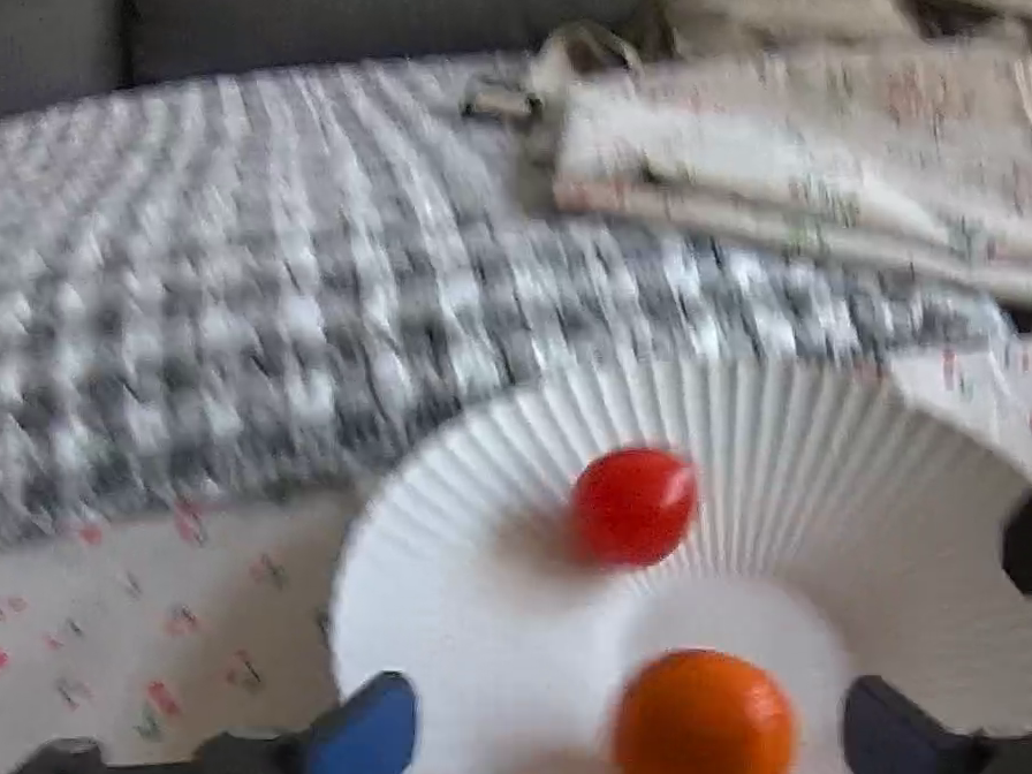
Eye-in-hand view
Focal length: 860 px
> Width of the tomato at <634, 505> please.
0.038 m
> From the camera, how far is the tomato at <634, 505>?
0.249 m
> Which one is closer to the lens, the grey checked blanket at <124, 312> or the orange at <703, 735>, in this image?
The orange
